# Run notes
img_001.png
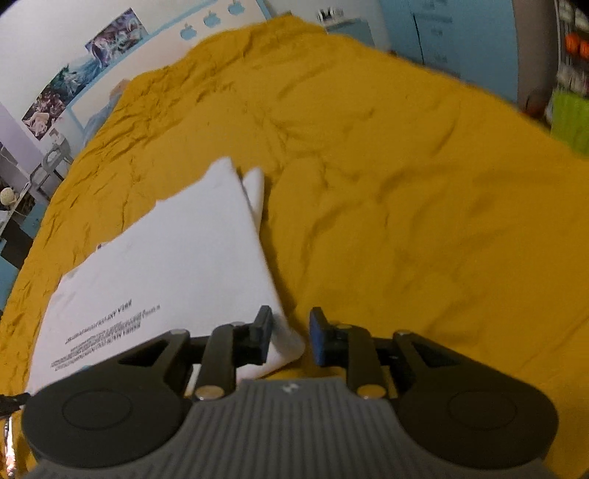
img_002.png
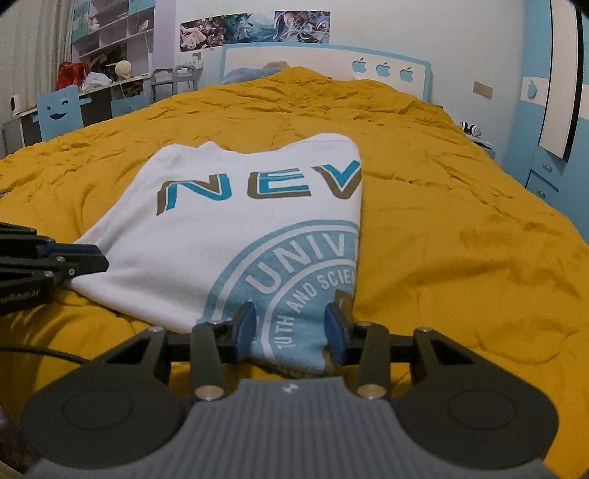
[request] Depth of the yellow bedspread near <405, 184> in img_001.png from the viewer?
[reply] 22.6 centimeters.
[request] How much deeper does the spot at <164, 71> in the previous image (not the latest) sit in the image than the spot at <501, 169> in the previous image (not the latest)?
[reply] 93.1 centimeters.
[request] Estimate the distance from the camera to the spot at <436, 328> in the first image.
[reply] 14.4 centimeters.
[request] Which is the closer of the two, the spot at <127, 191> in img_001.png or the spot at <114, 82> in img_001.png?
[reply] The spot at <127, 191> in img_001.png.
